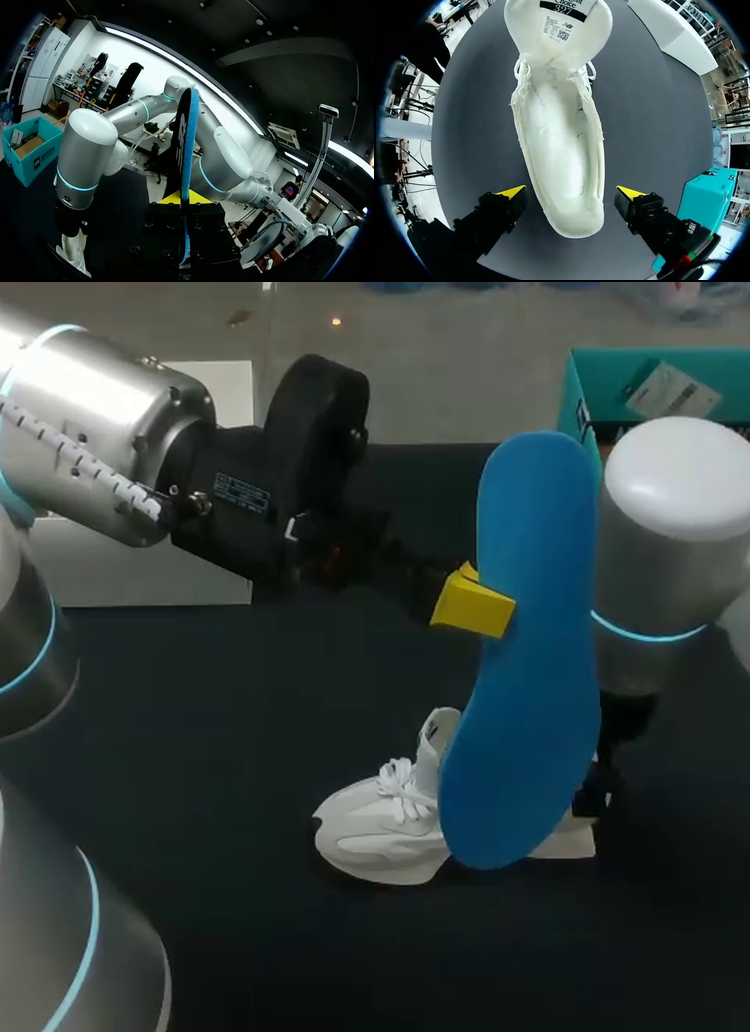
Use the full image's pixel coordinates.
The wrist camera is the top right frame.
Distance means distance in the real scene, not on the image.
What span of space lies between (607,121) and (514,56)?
0.227m

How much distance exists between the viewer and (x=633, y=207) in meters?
0.068

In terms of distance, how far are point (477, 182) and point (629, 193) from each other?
0.805 feet

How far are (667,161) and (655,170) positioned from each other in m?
0.044

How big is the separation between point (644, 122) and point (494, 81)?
12.02 inches

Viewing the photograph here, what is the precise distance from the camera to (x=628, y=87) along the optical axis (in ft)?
0.673

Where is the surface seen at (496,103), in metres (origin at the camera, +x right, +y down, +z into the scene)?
(-0.136, -0.072, 0.182)

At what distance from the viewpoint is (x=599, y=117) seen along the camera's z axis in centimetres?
19.8

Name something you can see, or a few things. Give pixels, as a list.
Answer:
- white shoe [560, 133]

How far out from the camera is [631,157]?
0.202 m

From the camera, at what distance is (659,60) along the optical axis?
21.9 cm

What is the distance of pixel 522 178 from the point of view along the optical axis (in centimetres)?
18.4

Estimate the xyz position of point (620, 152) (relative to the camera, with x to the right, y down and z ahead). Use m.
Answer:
(0.084, 0.016, 0.200)

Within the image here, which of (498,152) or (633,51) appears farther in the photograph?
(633,51)

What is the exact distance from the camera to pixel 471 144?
176mm

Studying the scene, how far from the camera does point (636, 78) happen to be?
0.682 ft

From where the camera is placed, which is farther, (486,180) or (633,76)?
(633,76)
